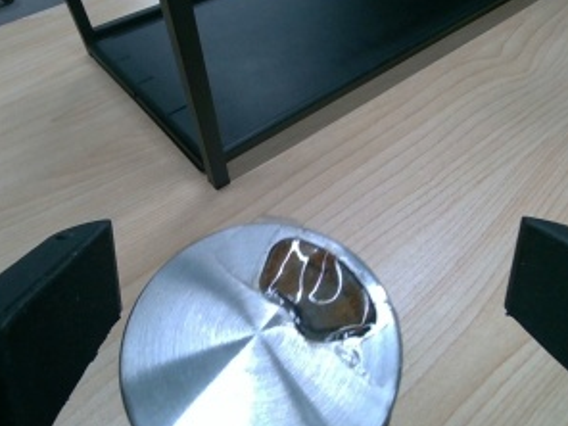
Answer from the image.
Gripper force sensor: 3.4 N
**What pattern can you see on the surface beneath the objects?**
It has a light wood grain pattern with flowing lines.

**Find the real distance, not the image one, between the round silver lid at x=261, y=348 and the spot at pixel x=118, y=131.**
About 23.2 centimeters.

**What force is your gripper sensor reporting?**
3.4 N

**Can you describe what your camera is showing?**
A round, shiny silver object with a dark brown glossy patch on top is between two black gripper fingers, with a black rack-like frame behind it on a light wooden surface.

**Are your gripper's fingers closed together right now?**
No, they are apart, one at each side of the view.

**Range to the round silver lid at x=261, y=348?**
About 7.5 centimeters.

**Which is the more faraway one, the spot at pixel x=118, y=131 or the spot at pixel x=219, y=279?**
The spot at pixel x=118, y=131.

